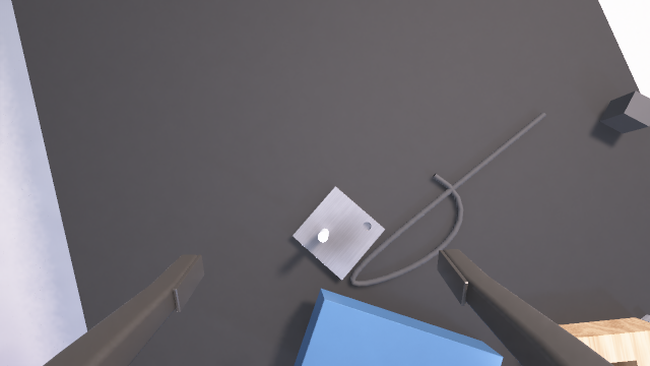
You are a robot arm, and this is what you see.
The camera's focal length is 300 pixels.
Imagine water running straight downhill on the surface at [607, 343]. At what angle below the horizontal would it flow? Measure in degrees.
0 deg
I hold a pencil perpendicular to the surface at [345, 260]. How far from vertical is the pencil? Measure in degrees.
0 deg
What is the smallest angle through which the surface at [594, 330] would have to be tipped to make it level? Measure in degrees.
89 deg
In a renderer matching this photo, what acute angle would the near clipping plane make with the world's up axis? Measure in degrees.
84 deg
